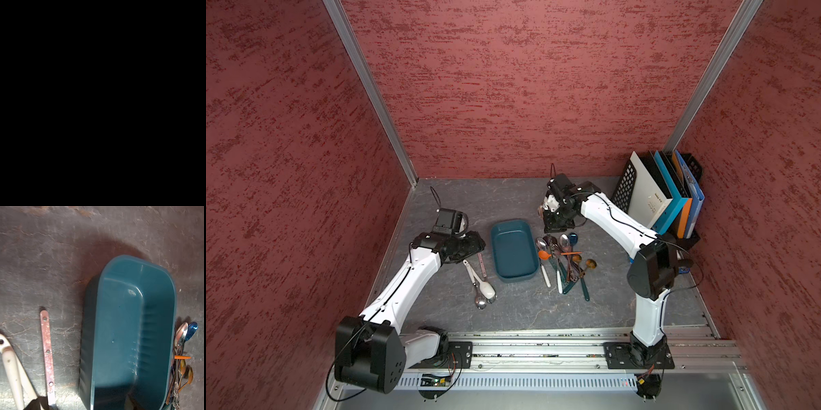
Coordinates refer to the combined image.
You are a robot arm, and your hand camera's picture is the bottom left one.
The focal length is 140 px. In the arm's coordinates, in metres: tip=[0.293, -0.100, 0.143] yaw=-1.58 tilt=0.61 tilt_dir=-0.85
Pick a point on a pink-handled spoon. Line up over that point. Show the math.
Pink-handled spoon: pixel (46, 354)
Going straight down, the gripper lands at: (45, 358)
Offset right in the image ≈ 0.002 m
Offset up in the image ≈ 0.006 m
Image right, in the arm's axes = (cos(yaw), sin(yaw)) = (cos(-1.58), sin(-1.58)) = (-0.009, -1.000)
Image up, in the arm's axes = (-sin(yaw), cos(yaw)) = (1.000, -0.009)
Move = offset right × image right + offset up × image up = 0.002 × (-0.009, -1.000) + 0.006 × (1.000, -0.009) = (0.006, -0.002) m
Target = tip + move = (0.293, -0.100) + (0.006, -0.002) = (0.299, -0.102) m
Length of the move = √(0.006² + (-0.002)²) = 0.006 m
Lined up already (within 0.02 m)? 0.006 < 0.02, so yes
